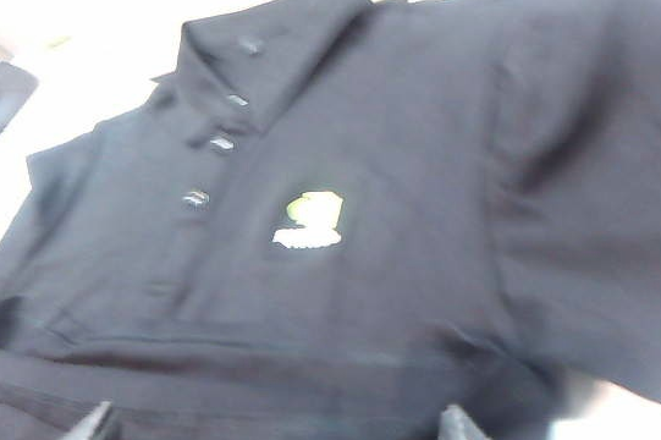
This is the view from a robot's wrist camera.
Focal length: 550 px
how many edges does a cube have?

a cube has 12 edges.

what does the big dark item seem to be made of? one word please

fabric

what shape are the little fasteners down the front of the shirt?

they look small and round.

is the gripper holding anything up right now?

no, it doesn't look like the gripper is holding anything up.

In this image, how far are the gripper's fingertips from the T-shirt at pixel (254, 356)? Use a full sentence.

Measured at the fingertips, my distance to the T-shirt at pixel (254, 356) is 195 mm.

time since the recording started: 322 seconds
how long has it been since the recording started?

it's been 322 seconds since the recording started.

